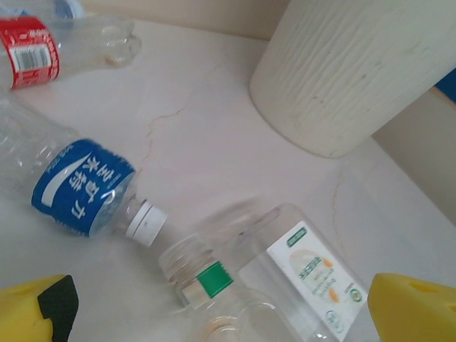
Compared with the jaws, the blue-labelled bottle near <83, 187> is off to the left.
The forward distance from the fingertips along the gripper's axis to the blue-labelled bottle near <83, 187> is 106mm.
